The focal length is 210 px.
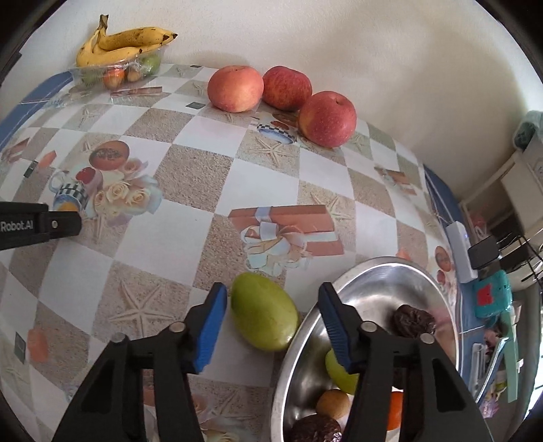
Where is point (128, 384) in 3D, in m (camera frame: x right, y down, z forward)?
(-0.048, 0.051, 0.044)

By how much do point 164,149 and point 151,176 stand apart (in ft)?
0.116

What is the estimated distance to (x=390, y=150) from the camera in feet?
1.048

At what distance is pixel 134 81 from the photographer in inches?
8.76

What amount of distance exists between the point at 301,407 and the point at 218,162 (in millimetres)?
217

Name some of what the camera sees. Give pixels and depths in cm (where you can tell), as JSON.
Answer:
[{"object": "bananas", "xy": [118, 46]}, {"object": "steel bowl", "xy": [383, 272], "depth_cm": 15.7}]

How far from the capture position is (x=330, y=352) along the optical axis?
0.126 m

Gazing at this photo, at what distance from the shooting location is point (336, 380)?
11.4cm

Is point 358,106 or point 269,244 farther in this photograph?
point 358,106

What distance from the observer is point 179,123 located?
19.3 cm

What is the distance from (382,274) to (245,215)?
12.7 centimetres

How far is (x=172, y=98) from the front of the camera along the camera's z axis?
21.8 cm

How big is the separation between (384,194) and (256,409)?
0.267m

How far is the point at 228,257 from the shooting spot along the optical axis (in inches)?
5.94

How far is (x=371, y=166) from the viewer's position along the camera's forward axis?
279 mm

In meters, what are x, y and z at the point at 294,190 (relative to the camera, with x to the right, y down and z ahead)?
(0.022, -0.040, 0.191)

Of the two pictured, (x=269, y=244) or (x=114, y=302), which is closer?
(x=114, y=302)

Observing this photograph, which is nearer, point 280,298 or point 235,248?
point 280,298
